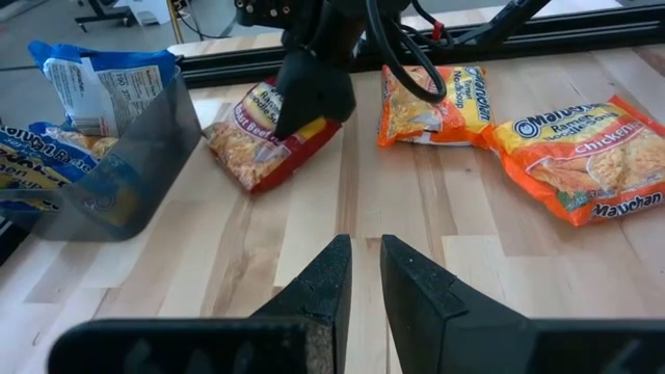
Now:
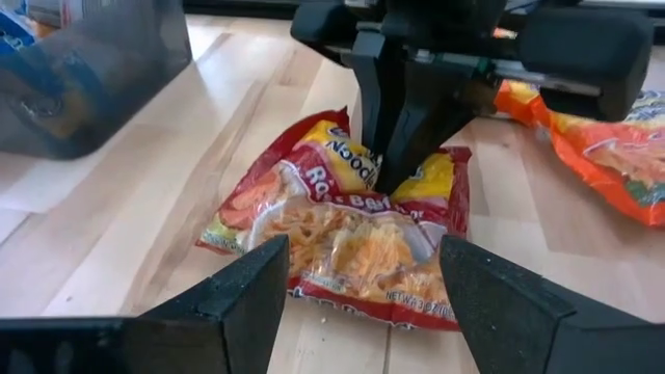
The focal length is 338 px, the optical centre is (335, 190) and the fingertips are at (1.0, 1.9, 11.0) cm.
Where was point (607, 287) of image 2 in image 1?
[551, 279]
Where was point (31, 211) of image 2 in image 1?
[108, 287]
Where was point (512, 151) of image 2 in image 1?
[474, 174]
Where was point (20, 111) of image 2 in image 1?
[85, 210]
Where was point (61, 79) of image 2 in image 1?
[111, 180]
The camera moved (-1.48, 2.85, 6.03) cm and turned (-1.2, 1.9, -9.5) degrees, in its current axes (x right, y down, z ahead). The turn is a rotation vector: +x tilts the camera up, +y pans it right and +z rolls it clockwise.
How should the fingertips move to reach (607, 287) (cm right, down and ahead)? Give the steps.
In image 1: (551, 279)
Lens distortion: small
With the camera's turn undone = (551, 279) rotated by (1.2, -1.9, 9.5) degrees = (518, 302)
Shift in x = 518 − 607 = -89 px
Pixels from centre = 518 − 335 = 183 px
Depth = (focal length × move right − pixels from centre × move ahead) / shift = (338 × (-1.48) − 183 × 6.03) / (-89) = (-500.24 − 1103.49) / (-89) = -1603.73 / (-89) = 18.0 cm
Right of the camera ≈ 14.7 cm
Down from the camera ≈ 5.3 cm
Offset = (right, down, depth) − fingertips = (14.7, 5.3, 18.0) − (1.0, 1.9, 11.0) = (13.7, 3.4, 7.0) cm
Between the fingers? no
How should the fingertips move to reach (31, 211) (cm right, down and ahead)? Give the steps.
In image 1: (108, 287)
Lens distortion: small
With the camera's turn undone = (108, 287) rotated by (1.2, -1.9, 9.5) degrees = (80, 241)
Shift in x = 80 − 31 = 49 px
Pixels from centre = 80 − 335 = -255 px
Depth = (focal length × move right − pixels from centre × move ahead) / shift = (338 × (-1.48) − (-255) × 6.03) / 49 = (-500.24 − (-1537.65)) / 49 = 1037.41 / 49 = 21.2 cm
Right of the camera ≈ -19.3 cm
Down from the camera ≈ 1.4 cm
Offset = (right, down, depth) − fingertips = (-19.3, 1.4, 21.2) − (1.0, 1.9, 11.0) = (-20.3, -0.5, 10.2) cm
Between the fingers? no
